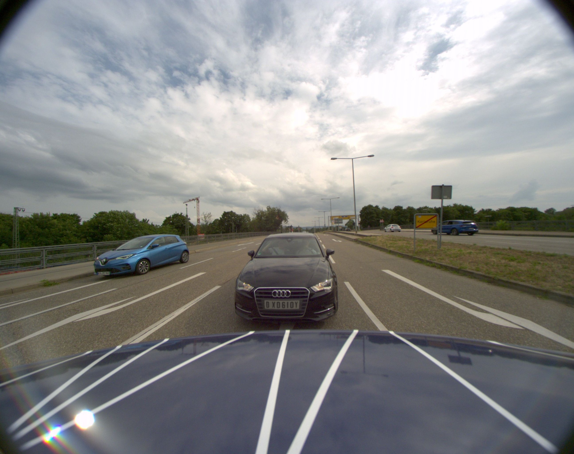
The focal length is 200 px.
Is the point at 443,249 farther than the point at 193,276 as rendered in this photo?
Yes

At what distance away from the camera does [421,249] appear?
33.7 feet

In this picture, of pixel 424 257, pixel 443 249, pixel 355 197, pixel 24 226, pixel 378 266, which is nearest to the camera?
pixel 378 266

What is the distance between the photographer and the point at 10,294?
611cm

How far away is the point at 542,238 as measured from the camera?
51.8 feet

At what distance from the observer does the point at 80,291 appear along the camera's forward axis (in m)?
6.41

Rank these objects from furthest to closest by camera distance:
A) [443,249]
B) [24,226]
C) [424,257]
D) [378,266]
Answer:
[24,226] > [443,249] > [424,257] > [378,266]

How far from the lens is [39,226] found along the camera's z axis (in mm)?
56962

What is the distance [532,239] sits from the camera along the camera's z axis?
47.7 ft

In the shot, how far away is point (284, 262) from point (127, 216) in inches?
3375

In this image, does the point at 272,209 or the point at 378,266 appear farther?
the point at 272,209

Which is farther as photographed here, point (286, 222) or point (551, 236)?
point (286, 222)

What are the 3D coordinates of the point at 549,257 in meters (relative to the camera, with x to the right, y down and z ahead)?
(9.67, 1.02, 7.45)

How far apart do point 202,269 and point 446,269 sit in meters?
9.39

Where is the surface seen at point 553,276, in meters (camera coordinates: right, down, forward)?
(6.49, 1.15, 4.94)

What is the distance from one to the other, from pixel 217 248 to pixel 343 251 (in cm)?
1191

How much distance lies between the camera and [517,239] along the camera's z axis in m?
15.1

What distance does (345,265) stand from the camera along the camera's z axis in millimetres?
8353

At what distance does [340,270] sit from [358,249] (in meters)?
7.12

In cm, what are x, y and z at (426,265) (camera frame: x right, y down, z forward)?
(512, 132, 746)

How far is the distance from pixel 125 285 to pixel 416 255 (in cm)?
1144

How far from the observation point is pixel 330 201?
61993 millimetres

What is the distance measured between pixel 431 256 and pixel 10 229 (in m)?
100
